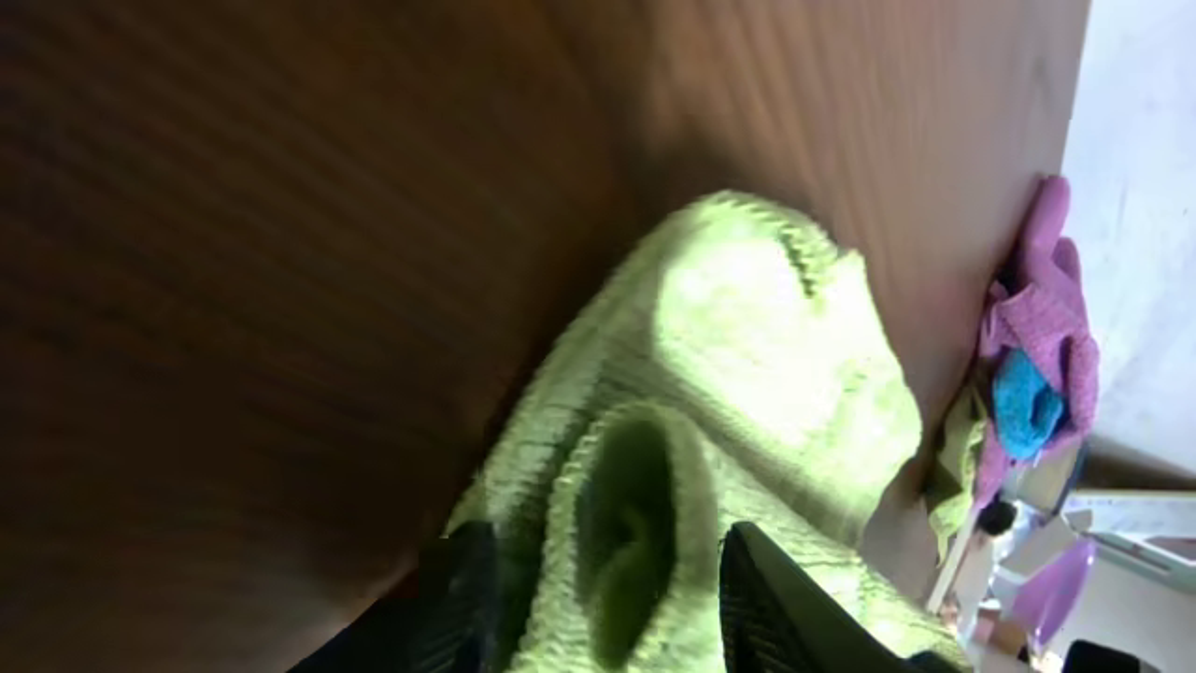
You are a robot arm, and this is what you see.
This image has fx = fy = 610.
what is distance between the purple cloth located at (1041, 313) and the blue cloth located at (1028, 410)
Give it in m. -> 0.087
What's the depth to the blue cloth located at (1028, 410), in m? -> 0.464
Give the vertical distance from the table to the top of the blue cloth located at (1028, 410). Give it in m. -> 0.064
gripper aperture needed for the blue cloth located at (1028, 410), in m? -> 0.051
